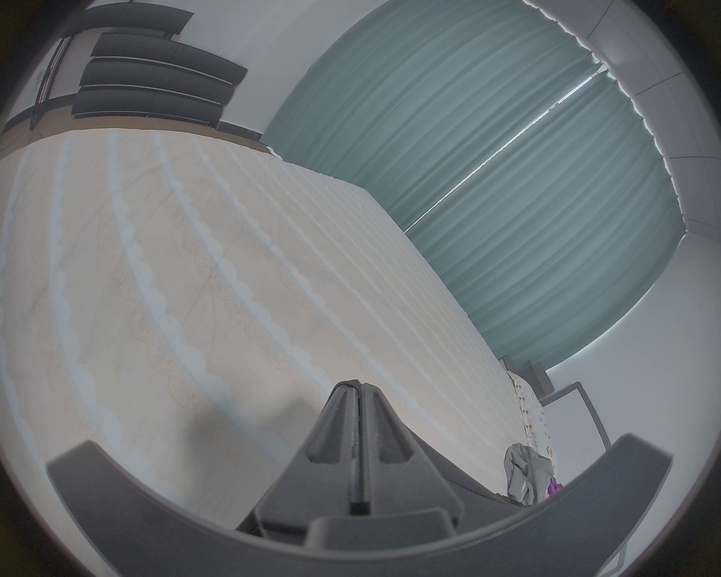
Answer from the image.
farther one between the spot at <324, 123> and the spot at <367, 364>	the spot at <324, 123>
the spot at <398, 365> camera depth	29 cm
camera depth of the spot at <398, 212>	131 cm
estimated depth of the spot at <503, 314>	126 cm
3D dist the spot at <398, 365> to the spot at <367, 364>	7 cm
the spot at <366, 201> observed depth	87 cm
